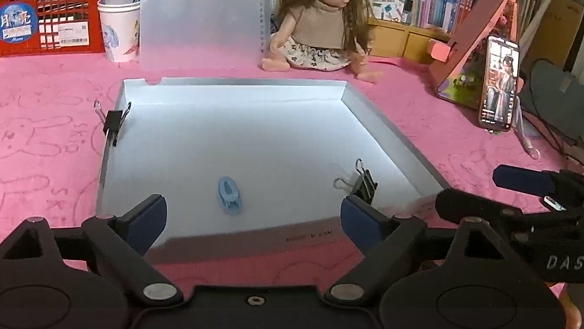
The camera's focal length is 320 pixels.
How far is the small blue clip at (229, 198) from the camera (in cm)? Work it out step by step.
Actual size ≈ 3.5 cm
Edges: (225, 176), (233, 215)
Size in the image = sqrt((233 - 225)^2 + (215 - 176)^2) = 40 px
Distance from the camera = focal length * actual size / size in the image = 320 * 3.5 / 40 = 28.0 cm
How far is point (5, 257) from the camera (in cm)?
6.2
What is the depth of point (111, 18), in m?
0.447
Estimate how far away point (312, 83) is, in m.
0.429
